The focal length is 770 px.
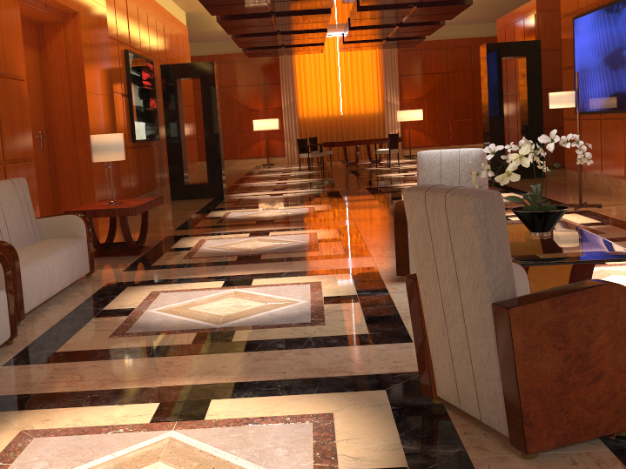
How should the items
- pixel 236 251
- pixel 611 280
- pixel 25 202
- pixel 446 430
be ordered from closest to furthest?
pixel 446 430 < pixel 611 280 < pixel 25 202 < pixel 236 251

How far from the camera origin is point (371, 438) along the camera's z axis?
305cm

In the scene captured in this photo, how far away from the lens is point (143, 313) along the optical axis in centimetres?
537

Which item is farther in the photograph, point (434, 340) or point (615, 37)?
point (615, 37)

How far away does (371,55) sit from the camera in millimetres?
25095

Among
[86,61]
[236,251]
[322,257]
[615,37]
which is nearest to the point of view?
[322,257]

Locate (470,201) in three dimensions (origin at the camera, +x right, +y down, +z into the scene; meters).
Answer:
(0.54, -0.12, 2.68)

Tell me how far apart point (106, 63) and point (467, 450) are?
8.59 meters

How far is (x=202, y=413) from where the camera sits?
341cm

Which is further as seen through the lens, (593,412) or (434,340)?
(434,340)

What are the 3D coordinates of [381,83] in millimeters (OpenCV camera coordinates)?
(2264, -4960, 25278)

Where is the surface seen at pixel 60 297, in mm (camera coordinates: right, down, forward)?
(-2000, 496, 6091)

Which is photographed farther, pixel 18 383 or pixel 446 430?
pixel 18 383

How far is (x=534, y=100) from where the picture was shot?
14008mm

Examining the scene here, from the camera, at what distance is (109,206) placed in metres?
7.79

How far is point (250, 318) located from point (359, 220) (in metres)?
4.81

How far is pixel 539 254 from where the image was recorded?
400 cm

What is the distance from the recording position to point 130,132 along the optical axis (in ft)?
39.3

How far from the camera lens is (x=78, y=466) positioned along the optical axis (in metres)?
2.93

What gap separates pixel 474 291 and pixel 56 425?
190 centimetres

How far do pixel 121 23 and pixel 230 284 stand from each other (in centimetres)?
705

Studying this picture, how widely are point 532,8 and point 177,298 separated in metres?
12.7

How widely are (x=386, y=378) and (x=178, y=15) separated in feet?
50.9
